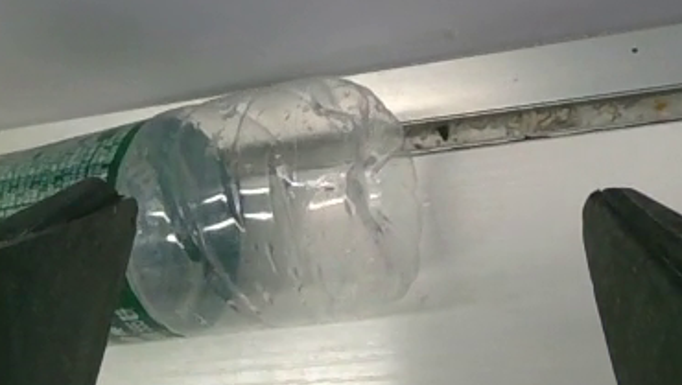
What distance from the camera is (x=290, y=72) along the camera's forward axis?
0.263 meters

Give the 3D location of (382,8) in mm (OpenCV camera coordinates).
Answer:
(12, -52, 219)

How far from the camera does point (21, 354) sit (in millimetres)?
108

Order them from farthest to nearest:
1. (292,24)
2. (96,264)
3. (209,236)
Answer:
(292,24) > (209,236) > (96,264)

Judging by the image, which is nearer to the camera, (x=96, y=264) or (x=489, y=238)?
(x=96, y=264)

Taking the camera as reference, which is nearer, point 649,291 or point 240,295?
point 649,291

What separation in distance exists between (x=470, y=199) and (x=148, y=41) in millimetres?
108

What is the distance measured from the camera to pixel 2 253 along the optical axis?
105mm

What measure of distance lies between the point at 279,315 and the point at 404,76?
89mm

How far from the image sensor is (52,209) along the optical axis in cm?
12.8

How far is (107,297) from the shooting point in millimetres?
143

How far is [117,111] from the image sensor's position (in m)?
0.293

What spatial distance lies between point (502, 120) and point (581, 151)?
28 millimetres

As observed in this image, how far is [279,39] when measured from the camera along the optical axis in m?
0.237

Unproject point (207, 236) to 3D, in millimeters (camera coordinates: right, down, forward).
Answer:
(-33, 11, 204)

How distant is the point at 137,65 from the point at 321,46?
0.197 feet

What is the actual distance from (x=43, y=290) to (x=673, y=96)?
0.615ft

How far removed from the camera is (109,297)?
0.143 metres

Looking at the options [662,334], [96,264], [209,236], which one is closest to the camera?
[662,334]

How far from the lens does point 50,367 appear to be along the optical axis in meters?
0.118

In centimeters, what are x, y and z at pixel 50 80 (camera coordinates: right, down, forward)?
(-9.7, -3.8, 26.7)

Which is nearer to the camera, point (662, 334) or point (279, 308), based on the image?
point (662, 334)

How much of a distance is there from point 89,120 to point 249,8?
107 millimetres
